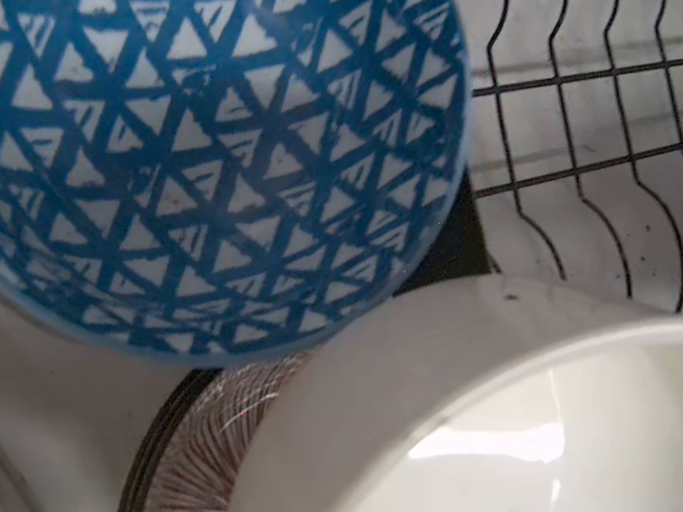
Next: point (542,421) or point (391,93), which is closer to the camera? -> point (542,421)
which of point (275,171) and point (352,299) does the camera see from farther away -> point (275,171)
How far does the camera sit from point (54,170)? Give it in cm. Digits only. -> 14.5
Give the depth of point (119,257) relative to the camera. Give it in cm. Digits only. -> 14.5
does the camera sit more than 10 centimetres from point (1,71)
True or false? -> true
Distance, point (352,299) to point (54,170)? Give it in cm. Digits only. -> 7.9
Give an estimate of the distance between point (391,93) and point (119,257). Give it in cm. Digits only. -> 7.5
